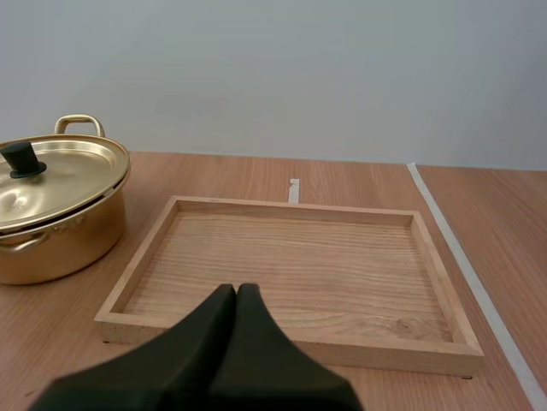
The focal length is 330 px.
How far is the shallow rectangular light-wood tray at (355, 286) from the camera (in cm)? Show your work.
Physical size: about 25.8 cm
Edge pixels: (128, 266), (456, 295)
Size in the image = sqrt((456 - 128)^2 + (295 - 266)^2) = 329 px
Depth = focal length * physical size / size in the image = 330 * 25.8 / 329 = 25.9 cm
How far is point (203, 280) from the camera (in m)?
0.277
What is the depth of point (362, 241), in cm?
32.0
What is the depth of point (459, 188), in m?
0.416
